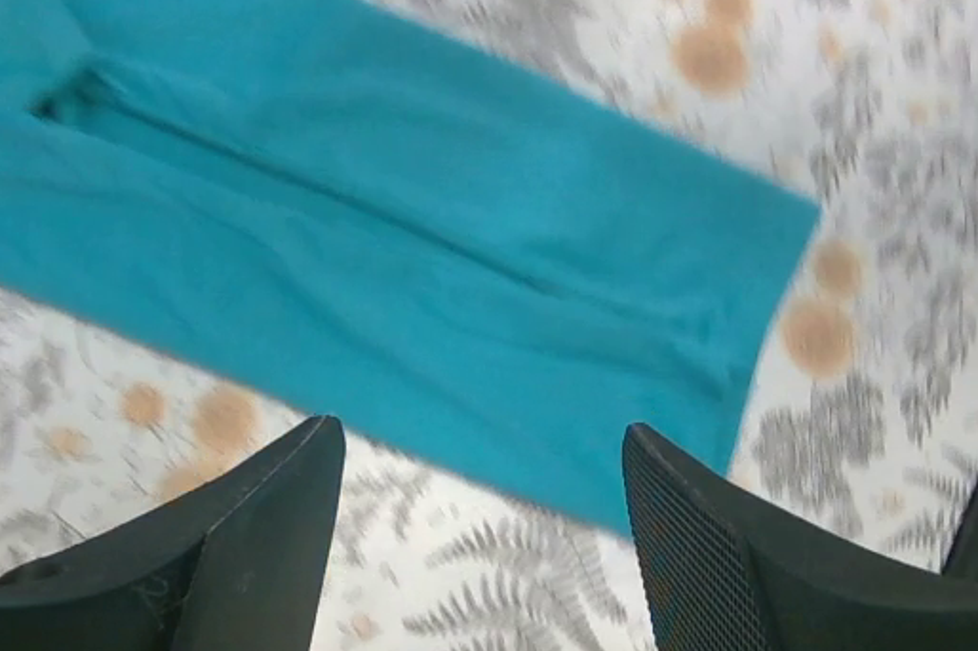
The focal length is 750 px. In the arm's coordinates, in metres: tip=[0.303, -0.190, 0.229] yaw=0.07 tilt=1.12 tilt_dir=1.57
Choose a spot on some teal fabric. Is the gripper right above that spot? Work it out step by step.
Teal fabric: at (158, 130)
Spot straight below the gripper: (421, 490)
Offset right in the picture: about -0.138 m
Offset up in the picture: about 0.178 m
Picture right, in the arm's axes = (cos(yaw), sin(yaw)) = (cos(0.07), sin(0.07)) = (0.998, 0.070)
Picture up, in the arm's axes = (-sin(yaw), cos(yaw)) = (-0.070, 0.998)
Move = offset right * picture right + offset up * picture up = -0.138 * (0.998, 0.070) + 0.178 * (-0.070, 0.998) = (-0.150, 0.168) m
Goal = tip + move = (0.303, -0.190) + (-0.150, 0.168) = (0.153, -0.022) m
Length of the move = sqrt((-0.150)^2 + 0.168^2) = 0.225 m
Lined up (within 0.02 m)? 0.225 >= 0.02, so no
